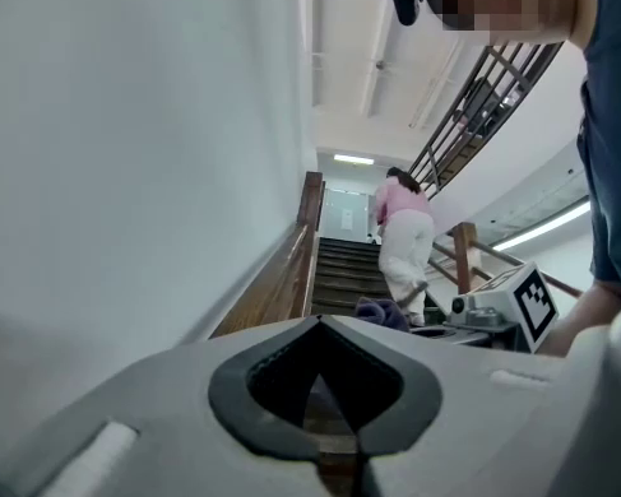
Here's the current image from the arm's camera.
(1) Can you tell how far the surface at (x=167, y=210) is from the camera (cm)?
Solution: 21
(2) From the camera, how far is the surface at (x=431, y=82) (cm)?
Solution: 258
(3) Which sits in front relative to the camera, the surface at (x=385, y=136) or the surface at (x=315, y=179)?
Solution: surface at (x=315, y=179)
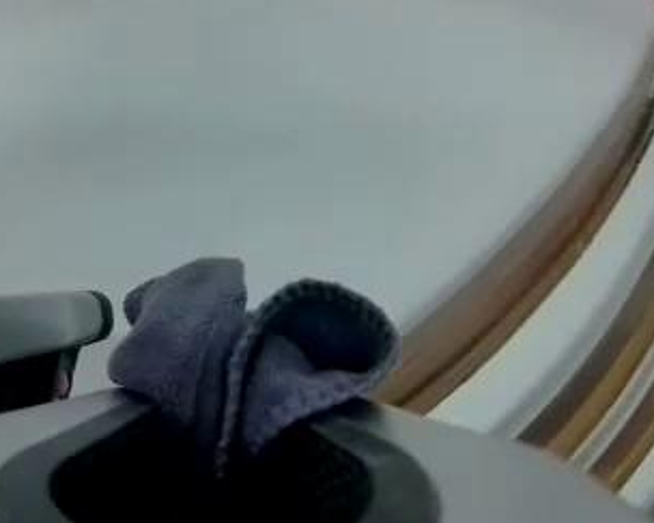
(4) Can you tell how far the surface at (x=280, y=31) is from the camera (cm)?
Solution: 36
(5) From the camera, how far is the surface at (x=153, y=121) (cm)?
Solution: 33
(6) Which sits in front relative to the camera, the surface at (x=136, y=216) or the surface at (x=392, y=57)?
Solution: surface at (x=136, y=216)
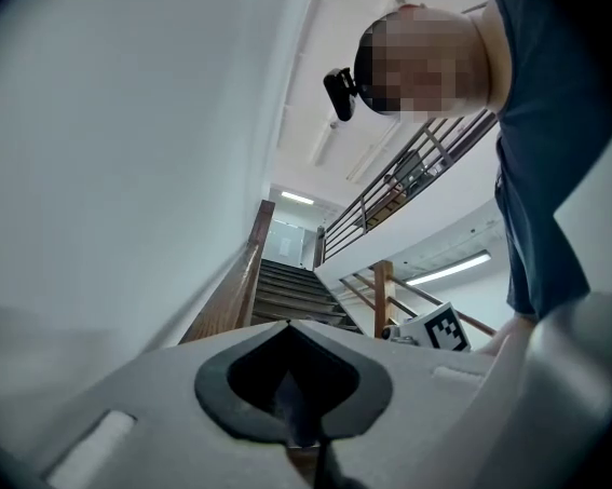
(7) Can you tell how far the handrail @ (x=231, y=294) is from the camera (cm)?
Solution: 36
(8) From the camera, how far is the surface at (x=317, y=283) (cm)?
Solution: 272
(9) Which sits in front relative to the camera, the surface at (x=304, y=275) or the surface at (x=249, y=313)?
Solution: surface at (x=249, y=313)
